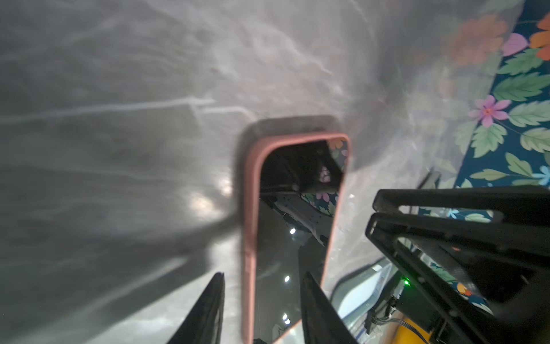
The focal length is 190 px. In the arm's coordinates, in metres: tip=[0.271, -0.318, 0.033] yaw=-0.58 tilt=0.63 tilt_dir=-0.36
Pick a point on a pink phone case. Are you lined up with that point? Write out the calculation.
Pink phone case: at (249, 238)
Spot straight below the gripper: (244, 263)
Offset right in the image ≈ 0.003 m
Offset up in the image ≈ 0.014 m
Image right, in the arm's axes = (cos(yaw), sin(yaw)) = (cos(-0.58), sin(-0.58)) = (0.836, -0.548)
Image up, in the arm's axes = (-sin(yaw), cos(yaw)) = (0.548, 0.836)
Move = offset right × image right + offset up × image up = 0.003 × (0.836, -0.548) + 0.014 × (0.548, 0.836) = (0.010, 0.010) m
Goal = tip + move = (0.271, -0.318) + (0.010, 0.010) = (0.281, -0.308) m
Length of the move = √(0.010² + 0.010²) = 0.014 m
Lined up (within 0.02 m)? 0.014 < 0.02, so yes
